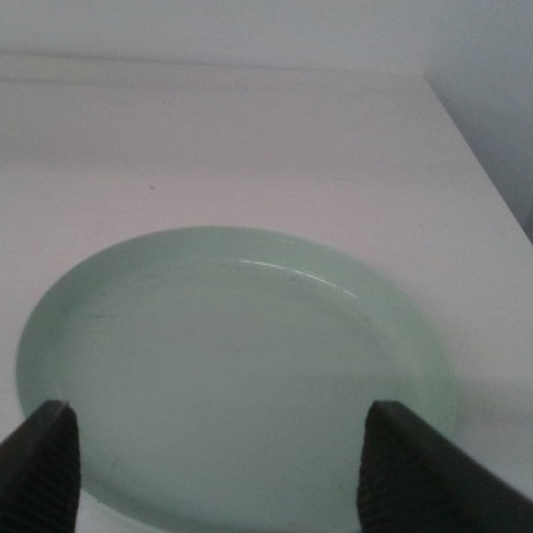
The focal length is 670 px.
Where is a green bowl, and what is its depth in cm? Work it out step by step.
Position in the image: (234, 372)
Endpoints: (17, 379), (455, 379)
Span in the image = 455 - 17 = 438 px
Actual span ≈ 18.8 cm
Depth = focal length × actual span / span in the image = 670 × 18.8 / 438 = 28.8 cm
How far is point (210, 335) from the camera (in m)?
0.326
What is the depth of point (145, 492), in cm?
25.5
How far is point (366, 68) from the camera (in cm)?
60.2
